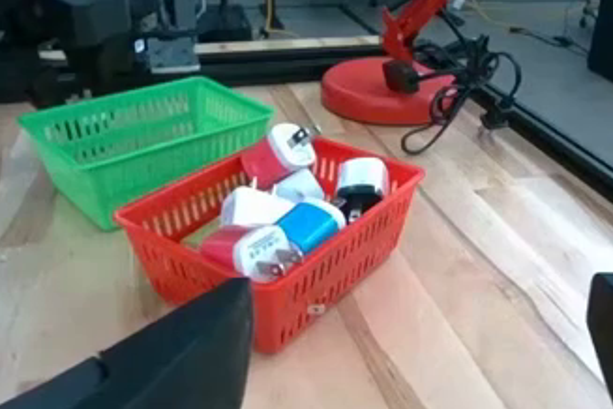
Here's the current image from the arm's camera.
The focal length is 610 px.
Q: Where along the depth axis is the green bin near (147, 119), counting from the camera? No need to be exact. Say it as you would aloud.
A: Four hundred ninety-seven millimetres
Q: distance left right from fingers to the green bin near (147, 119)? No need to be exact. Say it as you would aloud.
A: Two hundred three millimetres to the left
